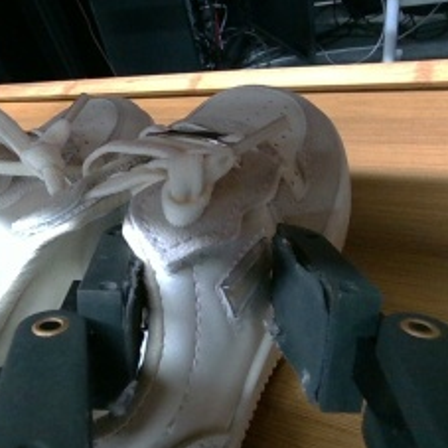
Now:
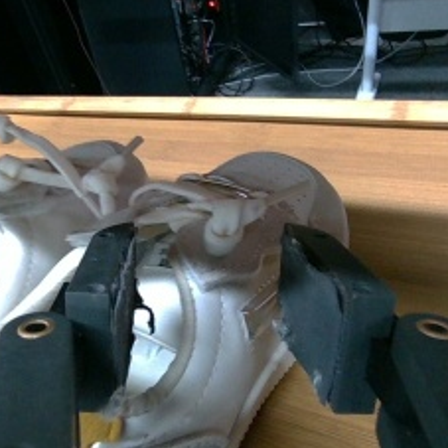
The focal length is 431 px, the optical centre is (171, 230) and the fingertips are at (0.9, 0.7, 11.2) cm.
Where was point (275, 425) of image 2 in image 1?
[283, 418]
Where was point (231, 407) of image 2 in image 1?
[229, 401]
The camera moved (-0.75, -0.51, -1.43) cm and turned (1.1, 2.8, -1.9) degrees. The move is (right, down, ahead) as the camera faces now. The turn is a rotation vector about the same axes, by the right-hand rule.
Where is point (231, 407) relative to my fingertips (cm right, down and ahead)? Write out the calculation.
Match in image 1: (229, 401)
Lens distortion: small
Corrected for the turn = (229, 401) rotated by (-1.1, -2.8, 1.9) degrees = (202, 411)
Disparity in x = 202 - 231 = -29 px
Pixels from centre = 202 - 171 = 31 px
Depth = (focal length * move right - pixels from centre * move ahead) / disparity = (431 * (-0.75) - 31 * (-1.43)) / (-29) = (-323.25 - (-44.33)) / (-29) = -278.92 / (-29) = 9.6 cm
Right of the camera = (x - centre x) * depth / focal length = (231 - 171) * 9.6 / 431 = 1.3 cm
Down from the camera = (y - centre y) * depth / focal length = (407 - 230) * 9.6 / 431 = 3.9 cm
From the fingertips = (right, down, depth) - fingertips = (1.3, 3.9, 9.6) - (0.9, 0.7, 11.2) = (0.4, 3.2, -1.6) cm
Between the fingers? no
